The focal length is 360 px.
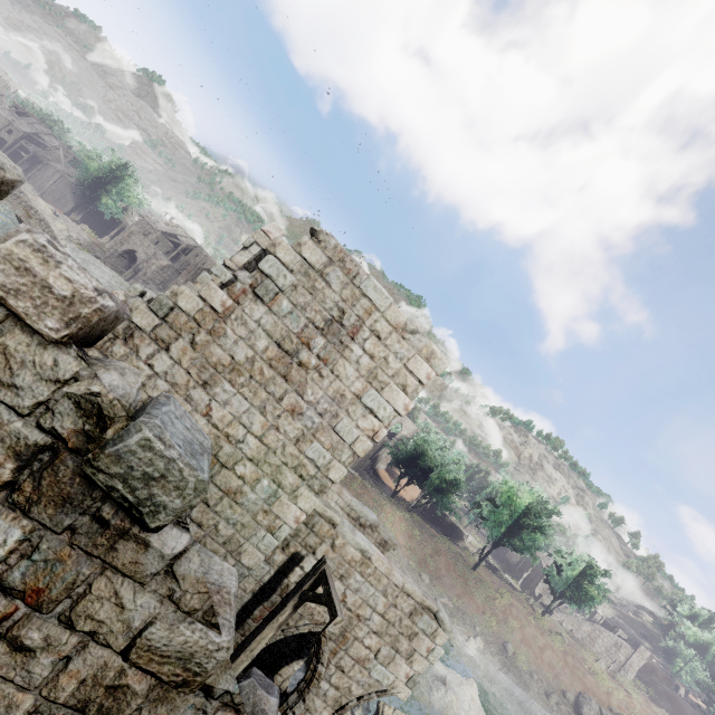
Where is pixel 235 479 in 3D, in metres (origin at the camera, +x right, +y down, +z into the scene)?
(-2.55, 2.55, 7.45)

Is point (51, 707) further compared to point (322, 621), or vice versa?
point (322, 621)

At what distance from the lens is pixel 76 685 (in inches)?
100.0

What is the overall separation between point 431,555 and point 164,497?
4346cm

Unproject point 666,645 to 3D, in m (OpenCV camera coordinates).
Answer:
(55.79, 51.95, 64.56)

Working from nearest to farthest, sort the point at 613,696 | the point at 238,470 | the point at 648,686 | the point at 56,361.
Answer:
1. the point at 56,361
2. the point at 238,470
3. the point at 613,696
4. the point at 648,686

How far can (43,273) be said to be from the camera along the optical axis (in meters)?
2.16

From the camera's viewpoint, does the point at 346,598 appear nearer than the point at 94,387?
No

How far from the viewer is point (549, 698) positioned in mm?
33188

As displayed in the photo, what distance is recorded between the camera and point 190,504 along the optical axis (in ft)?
8.38

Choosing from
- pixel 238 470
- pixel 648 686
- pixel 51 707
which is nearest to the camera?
pixel 51 707

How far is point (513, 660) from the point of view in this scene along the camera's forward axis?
34438 millimetres

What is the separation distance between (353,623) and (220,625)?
7.92 metres

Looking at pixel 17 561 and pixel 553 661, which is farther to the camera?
pixel 553 661

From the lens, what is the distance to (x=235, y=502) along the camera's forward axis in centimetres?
746

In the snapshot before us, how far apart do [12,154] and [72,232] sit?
3504cm

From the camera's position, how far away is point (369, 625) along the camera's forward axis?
9.28 metres

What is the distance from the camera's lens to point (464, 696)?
22859mm

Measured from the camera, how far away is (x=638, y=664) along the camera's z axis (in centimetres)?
4531

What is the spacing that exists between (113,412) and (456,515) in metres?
47.5

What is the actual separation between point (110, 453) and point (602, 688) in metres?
54.8

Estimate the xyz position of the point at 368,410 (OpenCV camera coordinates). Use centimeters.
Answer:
(23, 117, 790)

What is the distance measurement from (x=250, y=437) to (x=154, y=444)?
525cm
